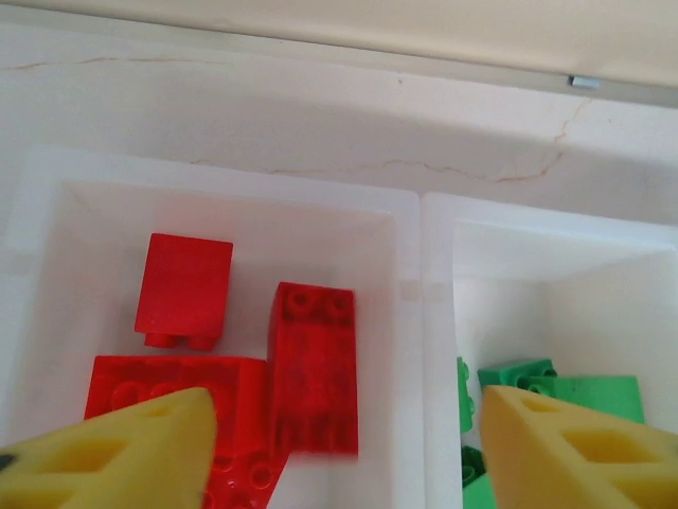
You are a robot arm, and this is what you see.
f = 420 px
In the camera's view, would moving the gripper a little to the left bring it sideways nearer to the glossy red lego seen at [184, 286]? -> Yes.
Seen through the back of a slide of this image, which side holds the glossy red lego seen at [184, 286], left or right? -> Right.
